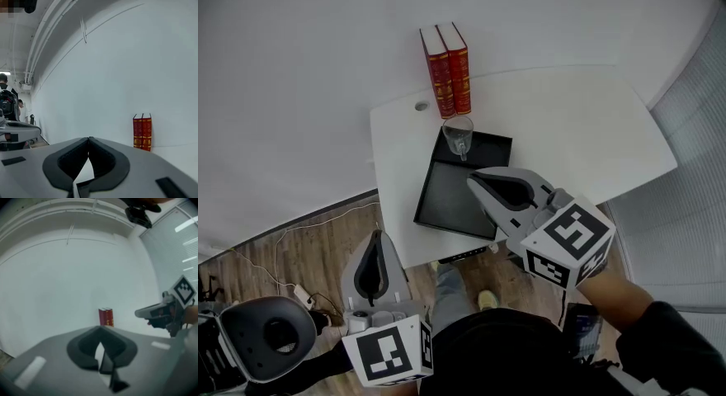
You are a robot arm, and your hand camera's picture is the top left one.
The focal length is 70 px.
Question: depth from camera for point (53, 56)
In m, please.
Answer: 1.47m.

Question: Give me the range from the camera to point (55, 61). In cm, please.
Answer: Roughly 134cm.

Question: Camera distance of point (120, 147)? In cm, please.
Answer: Around 7cm.

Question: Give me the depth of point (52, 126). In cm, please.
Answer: 139cm or so.

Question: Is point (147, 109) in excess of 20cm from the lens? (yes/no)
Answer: Yes.

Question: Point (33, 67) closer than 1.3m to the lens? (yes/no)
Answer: No.

